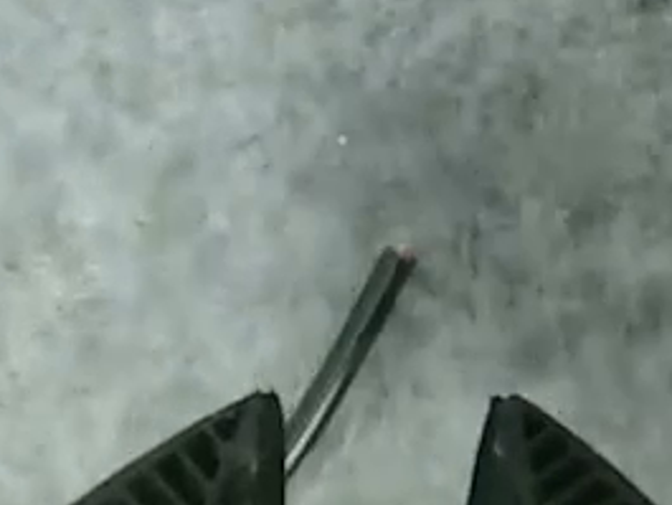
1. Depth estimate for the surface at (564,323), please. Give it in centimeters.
It's 14.4 cm away.
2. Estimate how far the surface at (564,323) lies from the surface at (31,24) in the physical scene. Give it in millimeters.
Approximately 85 mm.
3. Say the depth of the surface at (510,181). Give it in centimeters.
It's 14.5 cm away.
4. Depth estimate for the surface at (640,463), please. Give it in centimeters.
The surface at (640,463) sits about 14.2 cm away.
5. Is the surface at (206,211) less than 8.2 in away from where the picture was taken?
Yes
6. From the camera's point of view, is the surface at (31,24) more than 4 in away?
Yes
